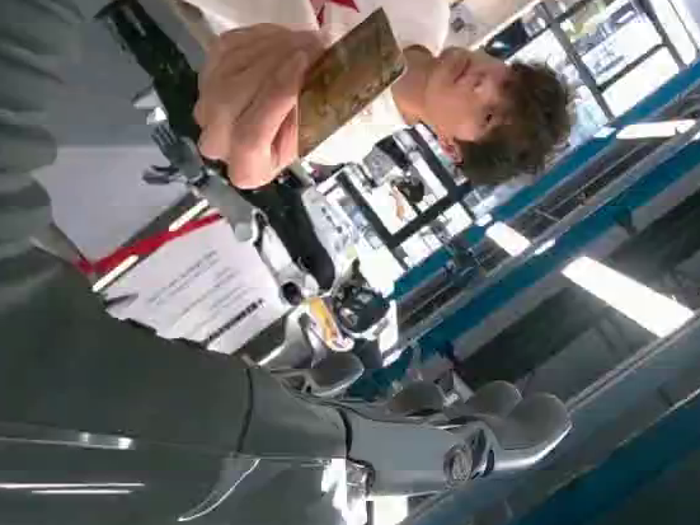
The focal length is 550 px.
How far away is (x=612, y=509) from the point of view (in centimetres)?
195.9

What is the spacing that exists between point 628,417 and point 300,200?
1.70 metres

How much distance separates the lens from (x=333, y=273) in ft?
6.94

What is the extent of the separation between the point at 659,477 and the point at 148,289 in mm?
6574

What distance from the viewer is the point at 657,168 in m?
4.06

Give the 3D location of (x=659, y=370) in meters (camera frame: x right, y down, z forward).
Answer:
(1.362, 0.478, 2.261)

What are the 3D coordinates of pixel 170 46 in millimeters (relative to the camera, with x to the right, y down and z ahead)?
(-715, -878, 2316)

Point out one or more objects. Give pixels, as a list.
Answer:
- tan card (348, 81)

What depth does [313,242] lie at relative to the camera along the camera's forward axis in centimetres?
211.2

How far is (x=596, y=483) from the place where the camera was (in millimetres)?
1961

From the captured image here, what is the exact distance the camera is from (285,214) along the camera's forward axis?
2.08 m

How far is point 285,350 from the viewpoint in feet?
23.73

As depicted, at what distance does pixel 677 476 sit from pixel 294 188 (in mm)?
1840

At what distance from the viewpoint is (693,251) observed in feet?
10.83
